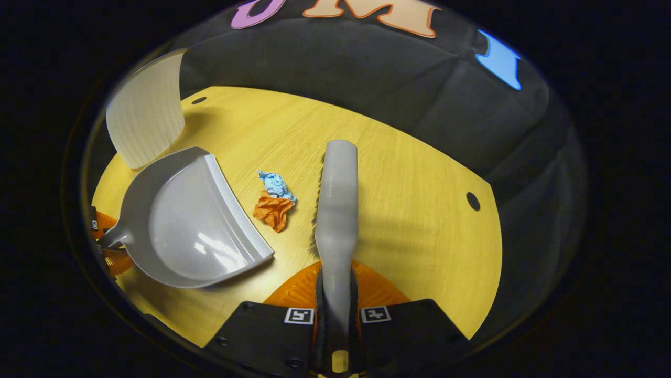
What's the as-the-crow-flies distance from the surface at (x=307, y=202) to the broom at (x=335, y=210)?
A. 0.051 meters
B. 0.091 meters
B. 0.091 meters
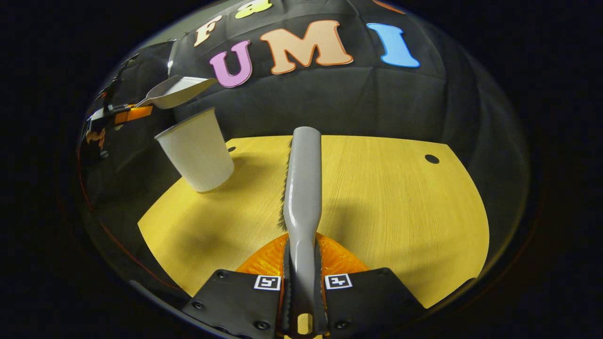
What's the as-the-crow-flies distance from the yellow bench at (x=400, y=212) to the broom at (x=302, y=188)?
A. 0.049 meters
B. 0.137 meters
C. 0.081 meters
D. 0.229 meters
D. 0.229 meters
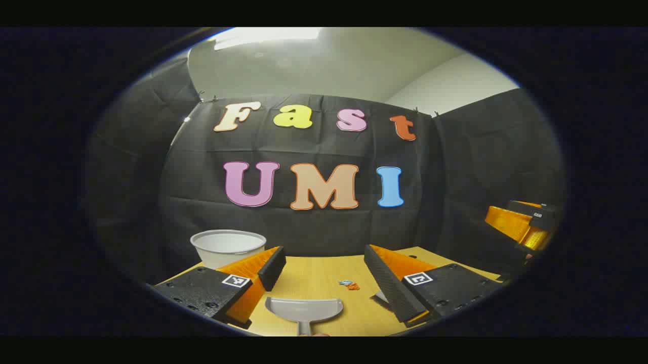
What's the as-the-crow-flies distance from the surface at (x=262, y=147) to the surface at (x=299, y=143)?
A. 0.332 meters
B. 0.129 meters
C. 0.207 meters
C. 0.207 meters
